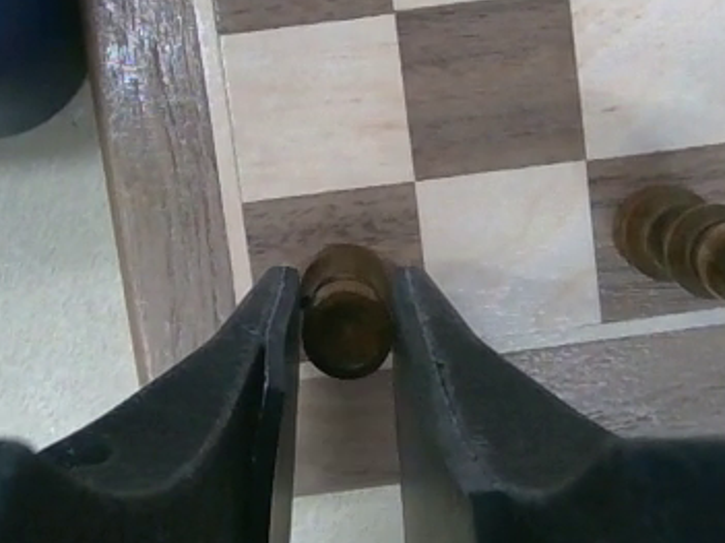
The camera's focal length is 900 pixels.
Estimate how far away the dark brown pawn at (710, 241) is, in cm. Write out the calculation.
Actual span ≈ 1.4 cm
Edges: (691, 291), (724, 205)
Span in the image = √((724 − 691)² + (291 − 205)²) = 92 px
Depth = focal length × actual span / span in the image = 900 × 1.4 / 92 = 13.7 cm
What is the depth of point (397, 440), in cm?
16.4
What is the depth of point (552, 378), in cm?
16.3
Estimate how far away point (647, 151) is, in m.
0.159
